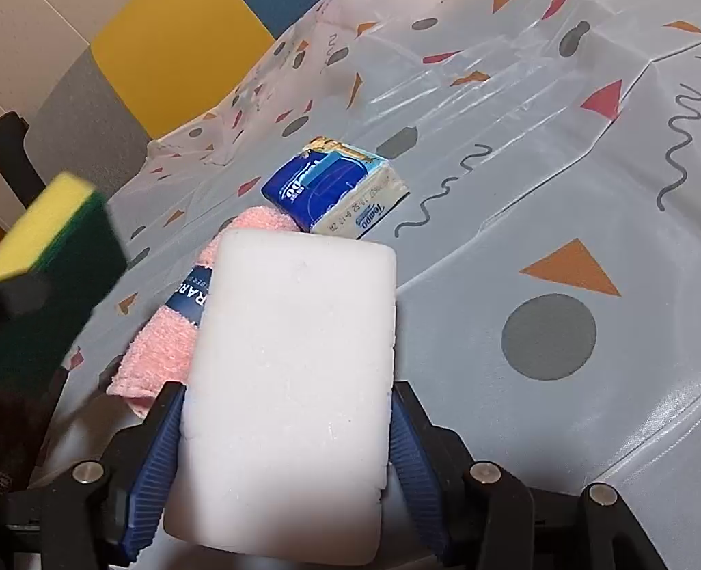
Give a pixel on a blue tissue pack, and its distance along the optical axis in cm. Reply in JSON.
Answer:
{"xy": [335, 197], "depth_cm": 19.6}

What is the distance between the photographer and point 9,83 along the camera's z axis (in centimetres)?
90.6

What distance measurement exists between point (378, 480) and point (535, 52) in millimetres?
263

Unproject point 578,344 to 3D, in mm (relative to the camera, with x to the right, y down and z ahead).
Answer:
(68, 17, 110)

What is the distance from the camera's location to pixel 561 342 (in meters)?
0.114

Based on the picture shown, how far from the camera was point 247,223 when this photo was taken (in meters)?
0.195

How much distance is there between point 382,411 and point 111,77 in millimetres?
1048

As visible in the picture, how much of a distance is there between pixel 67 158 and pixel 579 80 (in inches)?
45.34

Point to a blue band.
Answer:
[188,296]

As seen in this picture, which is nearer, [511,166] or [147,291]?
[511,166]

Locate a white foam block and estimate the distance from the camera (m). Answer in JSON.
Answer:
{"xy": [290, 397], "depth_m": 0.107}

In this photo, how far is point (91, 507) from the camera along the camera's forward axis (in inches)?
2.39

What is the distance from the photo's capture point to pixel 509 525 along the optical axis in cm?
6.3

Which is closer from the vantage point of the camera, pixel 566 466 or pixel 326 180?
pixel 566 466

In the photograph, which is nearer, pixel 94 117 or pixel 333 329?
pixel 333 329

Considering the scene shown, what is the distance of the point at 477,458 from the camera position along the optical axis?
10.5 centimetres

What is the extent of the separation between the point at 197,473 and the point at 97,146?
106.5cm

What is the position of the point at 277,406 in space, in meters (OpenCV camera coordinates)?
(-0.018, 0.032, 0.105)

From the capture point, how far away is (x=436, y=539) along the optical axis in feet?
0.230

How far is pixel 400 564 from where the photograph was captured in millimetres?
92
